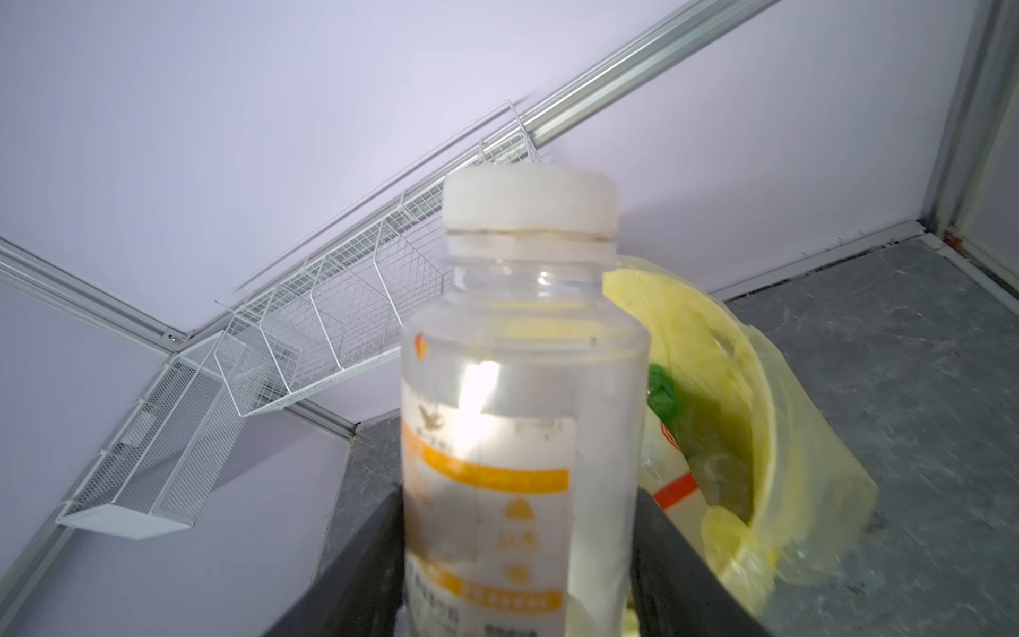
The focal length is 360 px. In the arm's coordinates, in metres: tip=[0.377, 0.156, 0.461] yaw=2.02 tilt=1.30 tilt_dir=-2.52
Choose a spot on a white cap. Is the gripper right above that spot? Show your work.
White cap: at (521, 211)
Where the gripper would land: (511, 510)
Gap right in the picture ≈ 0.037 m
Gap up in the picture ≈ 0.029 m
Picture right, in the arm's axes = (cos(yaw), sin(yaw)) = (cos(2.02), sin(2.02)) = (-0.434, 0.901)
Picture up, in the arm's axes = (-sin(yaw), cos(yaw)) = (-0.901, -0.434)
Move = gap right × picture right + gap up × picture up = 0.037 × (-0.434, 0.901) + 0.029 × (-0.901, -0.434) = (-0.042, 0.021) m
Target = tip + move = (0.377, 0.156) + (-0.042, 0.021) = (0.335, 0.177) m
Distance to move = √((-0.042)² + 0.021²) = 0.047 m
Lined up (within 0.02 m)? 0.047 ≥ 0.02, so no
